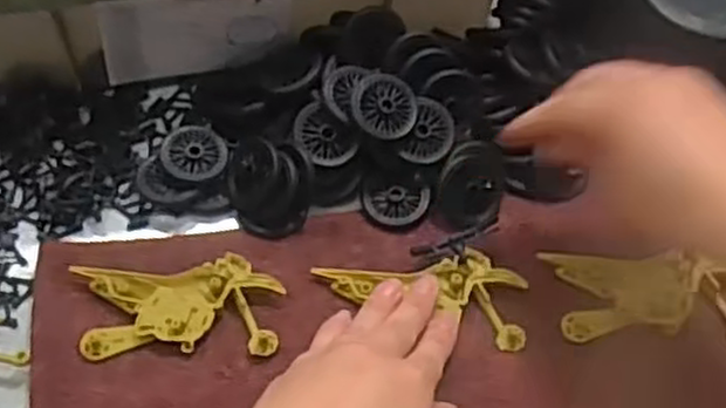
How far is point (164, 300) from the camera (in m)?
0.434
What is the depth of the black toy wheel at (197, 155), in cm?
47.9
